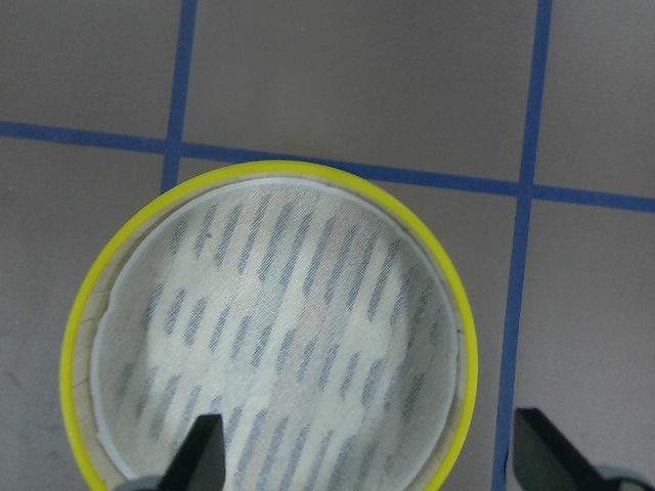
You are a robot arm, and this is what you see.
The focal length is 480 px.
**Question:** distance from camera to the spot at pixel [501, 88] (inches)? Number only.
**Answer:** 12.6

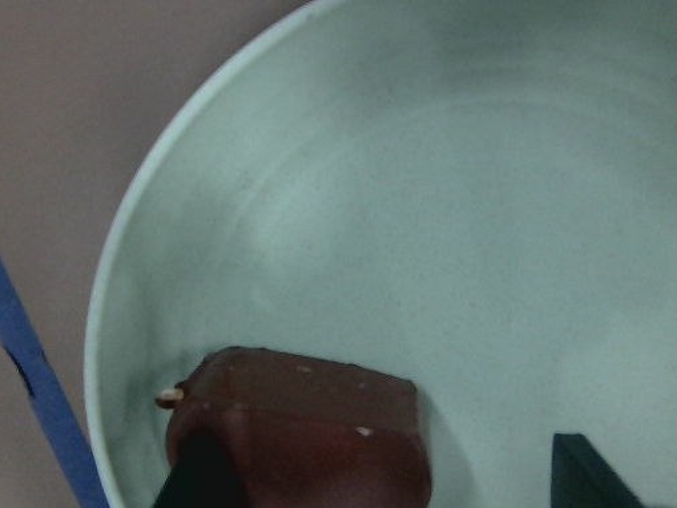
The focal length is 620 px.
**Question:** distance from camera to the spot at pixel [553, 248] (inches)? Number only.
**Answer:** 6.2

